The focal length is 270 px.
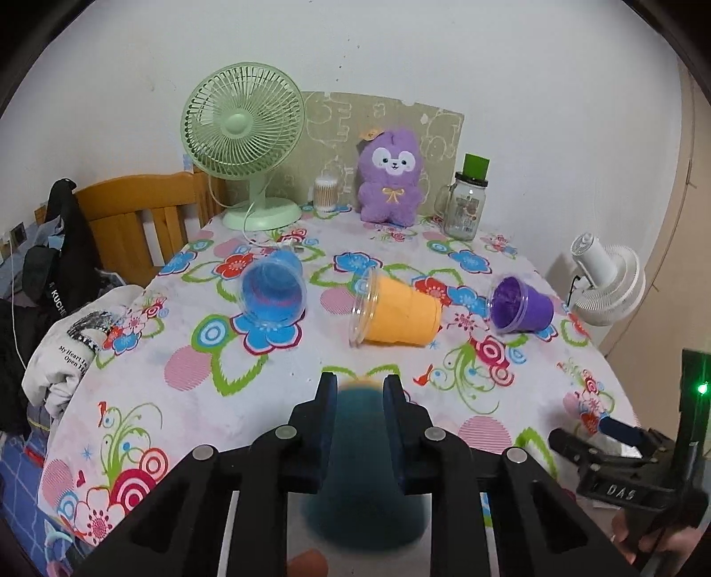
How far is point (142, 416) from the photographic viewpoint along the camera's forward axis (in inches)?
7.06

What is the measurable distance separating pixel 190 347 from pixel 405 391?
22.8 centimetres

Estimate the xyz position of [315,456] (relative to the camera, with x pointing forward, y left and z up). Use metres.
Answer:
(0.071, 0.012, -0.043)

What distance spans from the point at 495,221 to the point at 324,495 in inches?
29.51

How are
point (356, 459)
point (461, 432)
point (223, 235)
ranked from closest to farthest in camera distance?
point (356, 459) < point (461, 432) < point (223, 235)

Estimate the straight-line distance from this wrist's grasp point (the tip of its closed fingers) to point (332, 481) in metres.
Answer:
0.103

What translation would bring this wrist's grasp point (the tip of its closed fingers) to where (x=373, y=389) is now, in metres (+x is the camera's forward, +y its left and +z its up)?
(0.113, -0.014, -0.038)

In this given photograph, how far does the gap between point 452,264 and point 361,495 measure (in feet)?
1.287

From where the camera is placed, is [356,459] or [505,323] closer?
[356,459]

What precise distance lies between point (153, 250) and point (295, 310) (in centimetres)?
69.9

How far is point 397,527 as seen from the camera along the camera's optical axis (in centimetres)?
14.6

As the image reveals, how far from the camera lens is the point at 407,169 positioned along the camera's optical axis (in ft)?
1.681

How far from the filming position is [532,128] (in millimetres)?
491

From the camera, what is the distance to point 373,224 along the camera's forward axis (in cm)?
55.8

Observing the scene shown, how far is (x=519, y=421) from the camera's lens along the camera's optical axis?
21.9cm

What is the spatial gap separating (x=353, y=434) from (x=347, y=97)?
0.634m

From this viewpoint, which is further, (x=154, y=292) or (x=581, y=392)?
(x=154, y=292)

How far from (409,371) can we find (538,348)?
0.626ft

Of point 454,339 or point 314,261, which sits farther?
point 314,261

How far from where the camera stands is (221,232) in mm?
477

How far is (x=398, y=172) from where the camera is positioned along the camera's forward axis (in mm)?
509

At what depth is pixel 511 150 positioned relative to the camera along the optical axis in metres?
0.538

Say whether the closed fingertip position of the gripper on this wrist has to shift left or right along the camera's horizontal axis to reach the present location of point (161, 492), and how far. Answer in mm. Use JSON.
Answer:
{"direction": "left", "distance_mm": 51}

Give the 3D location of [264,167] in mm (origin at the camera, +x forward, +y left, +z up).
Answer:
(414, 164, 250)

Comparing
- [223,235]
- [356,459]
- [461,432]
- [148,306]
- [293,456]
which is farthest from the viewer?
[223,235]

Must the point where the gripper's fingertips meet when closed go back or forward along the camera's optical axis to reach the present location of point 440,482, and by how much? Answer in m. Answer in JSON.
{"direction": "back", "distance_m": 0.071}

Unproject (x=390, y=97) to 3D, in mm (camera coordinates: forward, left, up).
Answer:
(475, -72, 475)
